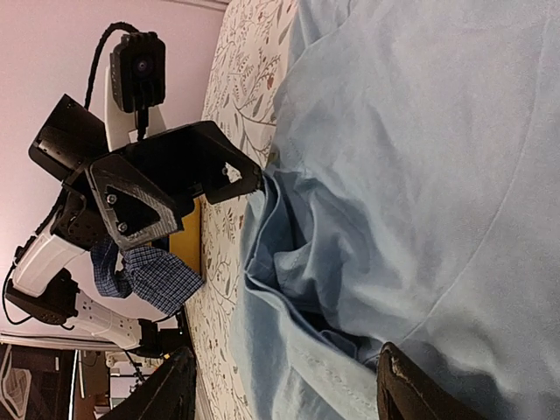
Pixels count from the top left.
How far left or right of the fingertips is the blue cloth seen at (152, 273)?
20.6 cm left.
Tell me the along-axis distance from the gripper's tips to the blue cloth seen at (152, 273).
29.2 cm.
